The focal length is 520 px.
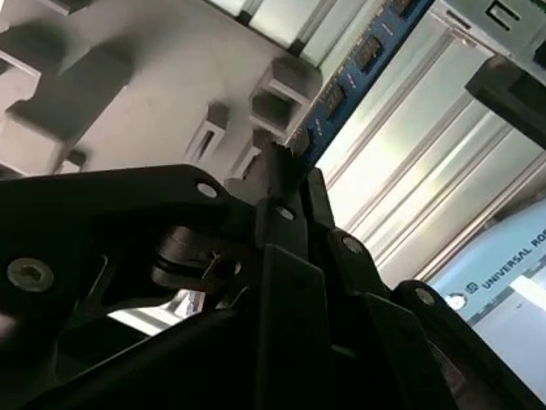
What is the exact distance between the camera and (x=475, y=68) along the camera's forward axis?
35.5 cm

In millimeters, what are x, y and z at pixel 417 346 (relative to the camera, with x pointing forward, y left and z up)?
(94, -26, -26)

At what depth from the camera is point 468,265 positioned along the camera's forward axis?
0.397 m

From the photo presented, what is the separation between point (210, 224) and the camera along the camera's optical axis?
0.387 ft

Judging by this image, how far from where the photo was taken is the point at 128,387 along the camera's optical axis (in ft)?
0.221

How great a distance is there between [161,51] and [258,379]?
30.7cm

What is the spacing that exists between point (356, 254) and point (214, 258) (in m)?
0.038

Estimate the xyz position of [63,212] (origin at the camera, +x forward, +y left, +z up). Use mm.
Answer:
(88, 36, -1)

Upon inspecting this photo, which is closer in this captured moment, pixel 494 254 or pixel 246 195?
pixel 246 195

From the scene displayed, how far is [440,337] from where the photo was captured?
0.382 ft

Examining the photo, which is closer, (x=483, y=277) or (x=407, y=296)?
(x=407, y=296)

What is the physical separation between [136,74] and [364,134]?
0.542ft

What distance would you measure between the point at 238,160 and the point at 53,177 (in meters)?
0.283

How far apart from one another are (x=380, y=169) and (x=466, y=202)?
0.075 m

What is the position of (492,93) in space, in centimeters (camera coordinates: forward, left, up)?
(22.1, -9.2, 4.6)

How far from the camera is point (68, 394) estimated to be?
6.3 cm

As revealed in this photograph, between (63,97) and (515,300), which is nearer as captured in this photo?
(63,97)

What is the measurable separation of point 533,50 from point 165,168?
139 millimetres

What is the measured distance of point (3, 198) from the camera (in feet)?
0.276

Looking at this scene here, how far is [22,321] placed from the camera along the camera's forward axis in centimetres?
6.8

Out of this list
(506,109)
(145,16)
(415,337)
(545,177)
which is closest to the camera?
(415,337)

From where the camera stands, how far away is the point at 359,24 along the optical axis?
1.119ft

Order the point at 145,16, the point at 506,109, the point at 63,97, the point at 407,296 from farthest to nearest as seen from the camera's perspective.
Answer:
the point at 145,16, the point at 63,97, the point at 506,109, the point at 407,296
